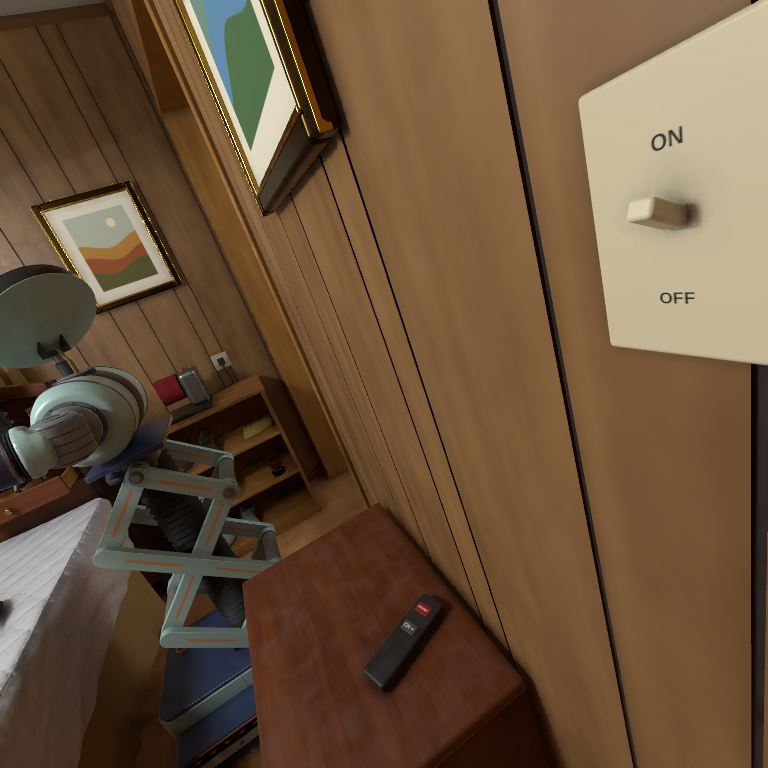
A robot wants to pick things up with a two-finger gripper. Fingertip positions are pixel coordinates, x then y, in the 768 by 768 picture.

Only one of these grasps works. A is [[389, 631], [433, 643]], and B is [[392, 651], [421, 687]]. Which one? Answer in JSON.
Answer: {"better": "A", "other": "finger_hits_object"}

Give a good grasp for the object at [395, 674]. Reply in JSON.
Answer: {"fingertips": [[387, 632], [423, 658]]}

